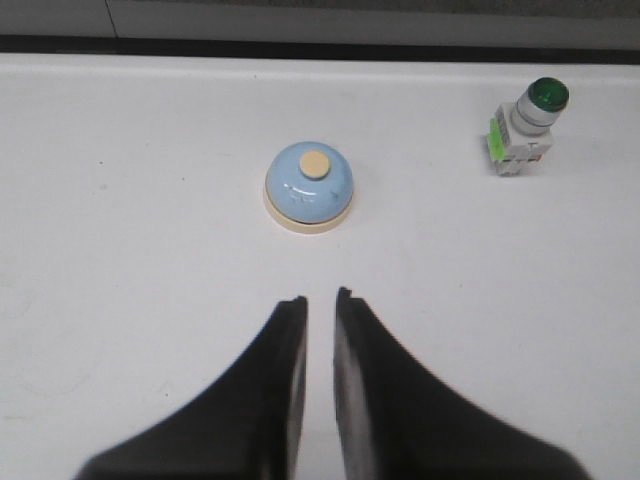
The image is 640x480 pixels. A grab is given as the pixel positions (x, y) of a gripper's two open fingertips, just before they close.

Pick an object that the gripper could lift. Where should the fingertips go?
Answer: [[250, 180], [365, 202]]

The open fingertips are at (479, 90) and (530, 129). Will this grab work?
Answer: No

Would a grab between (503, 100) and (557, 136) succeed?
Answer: Yes

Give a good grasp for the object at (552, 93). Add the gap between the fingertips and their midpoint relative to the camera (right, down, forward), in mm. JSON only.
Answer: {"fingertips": [[500, 97], [561, 139]], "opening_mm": 50, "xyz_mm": [143, -68, 337]}

